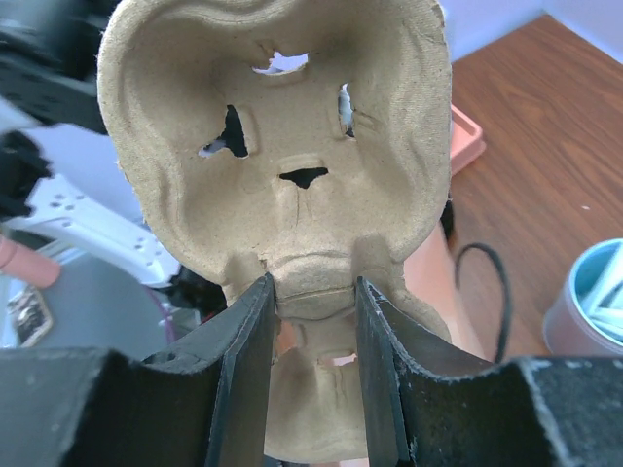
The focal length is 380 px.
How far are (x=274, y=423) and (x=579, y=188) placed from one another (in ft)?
1.891

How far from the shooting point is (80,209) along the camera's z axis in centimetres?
43.3

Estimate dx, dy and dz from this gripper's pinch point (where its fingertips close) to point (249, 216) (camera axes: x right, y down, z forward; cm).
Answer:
(-2.7, -2.7, 0.5)

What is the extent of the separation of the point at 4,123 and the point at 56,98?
0.078 metres

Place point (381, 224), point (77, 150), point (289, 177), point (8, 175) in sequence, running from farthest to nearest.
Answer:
point (77, 150), point (8, 175), point (289, 177), point (381, 224)

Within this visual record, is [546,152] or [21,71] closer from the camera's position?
[21,71]

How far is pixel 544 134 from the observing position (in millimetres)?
611

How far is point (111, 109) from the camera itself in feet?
0.366

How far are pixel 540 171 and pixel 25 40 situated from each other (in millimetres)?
628

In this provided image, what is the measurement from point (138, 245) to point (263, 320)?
1.436 feet

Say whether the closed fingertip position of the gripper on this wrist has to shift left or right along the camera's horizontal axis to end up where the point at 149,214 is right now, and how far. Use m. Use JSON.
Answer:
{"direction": "left", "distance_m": 0.056}

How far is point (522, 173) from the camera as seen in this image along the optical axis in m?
0.593

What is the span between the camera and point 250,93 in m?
0.147

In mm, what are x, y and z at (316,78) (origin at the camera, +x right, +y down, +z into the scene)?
(-1, -59, 141)

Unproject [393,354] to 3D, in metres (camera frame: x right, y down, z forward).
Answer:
(0.015, 0.023, 0.078)

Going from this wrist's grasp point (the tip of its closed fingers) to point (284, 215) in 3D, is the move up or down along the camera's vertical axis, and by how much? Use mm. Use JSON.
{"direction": "up", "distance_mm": 27}

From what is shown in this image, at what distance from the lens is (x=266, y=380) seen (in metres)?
0.117

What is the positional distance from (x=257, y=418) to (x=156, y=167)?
8.3 cm

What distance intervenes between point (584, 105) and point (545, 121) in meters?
0.063

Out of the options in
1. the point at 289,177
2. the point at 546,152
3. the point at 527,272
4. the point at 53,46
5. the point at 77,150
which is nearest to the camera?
the point at 289,177

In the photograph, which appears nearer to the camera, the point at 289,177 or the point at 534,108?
the point at 289,177

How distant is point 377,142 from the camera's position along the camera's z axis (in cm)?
12.9

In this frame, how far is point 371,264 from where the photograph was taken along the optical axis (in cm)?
14.2

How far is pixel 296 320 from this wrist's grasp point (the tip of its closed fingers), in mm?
16

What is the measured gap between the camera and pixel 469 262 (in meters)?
0.556

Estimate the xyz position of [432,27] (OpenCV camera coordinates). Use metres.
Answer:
(0.030, -0.056, 0.100)

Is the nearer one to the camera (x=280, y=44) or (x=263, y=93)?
(x=280, y=44)
